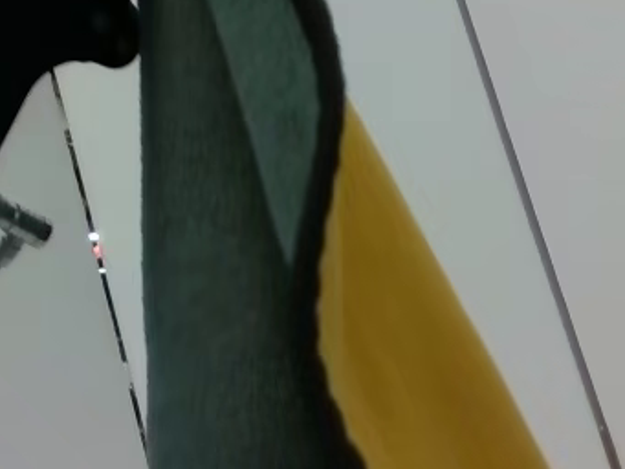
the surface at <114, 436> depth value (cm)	83.7
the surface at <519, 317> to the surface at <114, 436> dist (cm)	35.2
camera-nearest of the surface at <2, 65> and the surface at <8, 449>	surface at <2, 65>
